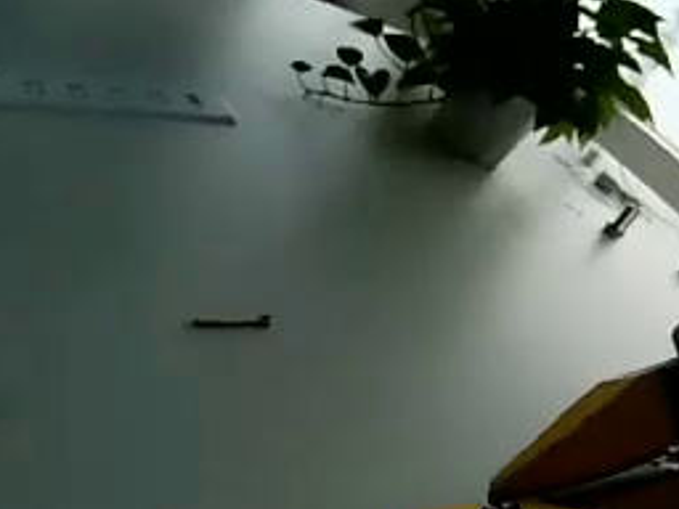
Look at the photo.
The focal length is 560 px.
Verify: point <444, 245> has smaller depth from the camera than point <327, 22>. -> Yep
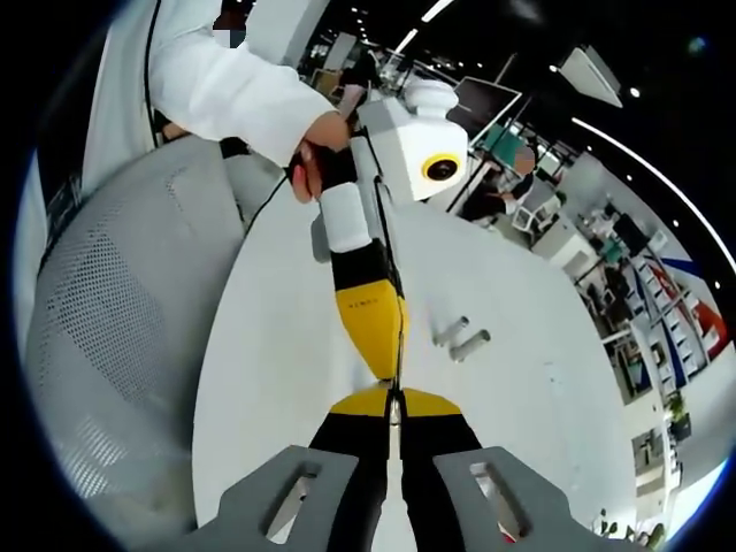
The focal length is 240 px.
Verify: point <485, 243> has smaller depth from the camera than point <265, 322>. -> Nope
